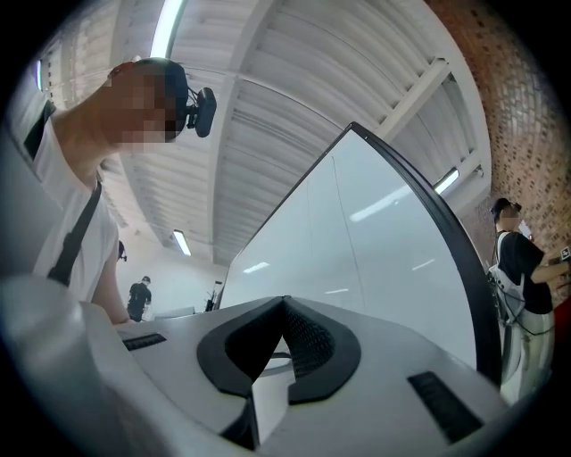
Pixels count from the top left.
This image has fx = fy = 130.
Q: Estimate the distance from the camera to point [204, 212].
A: About 2.50 meters
Q: the depth at the board at pixel [375, 241]?
A: About 0.16 meters
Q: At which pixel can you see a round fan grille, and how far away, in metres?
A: Not visible
